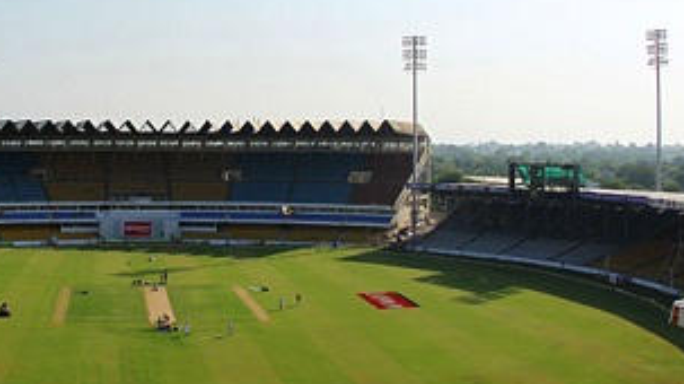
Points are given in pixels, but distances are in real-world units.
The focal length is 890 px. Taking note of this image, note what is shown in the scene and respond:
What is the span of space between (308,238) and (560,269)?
22.1m

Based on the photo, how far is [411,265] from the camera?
202 ft

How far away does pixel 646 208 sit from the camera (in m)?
64.6

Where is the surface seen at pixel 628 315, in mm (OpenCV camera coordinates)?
(13525, 5971, 45267)

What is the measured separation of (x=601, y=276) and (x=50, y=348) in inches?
1425

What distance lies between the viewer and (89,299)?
148ft

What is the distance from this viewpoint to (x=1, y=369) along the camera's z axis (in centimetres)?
3055

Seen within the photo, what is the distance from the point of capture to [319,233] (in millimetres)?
75574

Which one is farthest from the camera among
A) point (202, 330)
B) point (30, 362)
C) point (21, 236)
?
point (21, 236)

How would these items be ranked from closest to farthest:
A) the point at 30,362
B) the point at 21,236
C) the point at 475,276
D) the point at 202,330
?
the point at 30,362
the point at 202,330
the point at 475,276
the point at 21,236

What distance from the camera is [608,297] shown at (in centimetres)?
5046

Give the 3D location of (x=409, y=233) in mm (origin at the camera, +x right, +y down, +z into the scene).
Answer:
(5439, 3548, 75962)

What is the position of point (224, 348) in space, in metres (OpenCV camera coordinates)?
(-4.73, 6.33, 35.33)

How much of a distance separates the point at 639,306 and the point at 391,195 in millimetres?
33128

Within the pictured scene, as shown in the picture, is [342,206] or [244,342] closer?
[244,342]

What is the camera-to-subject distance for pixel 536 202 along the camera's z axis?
6605 centimetres

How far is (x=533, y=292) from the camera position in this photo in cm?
5097

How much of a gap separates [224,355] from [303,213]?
43.9 metres

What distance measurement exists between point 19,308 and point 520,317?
953 inches

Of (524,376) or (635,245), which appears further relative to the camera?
(635,245)

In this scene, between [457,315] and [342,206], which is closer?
[457,315]

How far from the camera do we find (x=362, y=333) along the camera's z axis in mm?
39271

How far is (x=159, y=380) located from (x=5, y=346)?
26.2ft
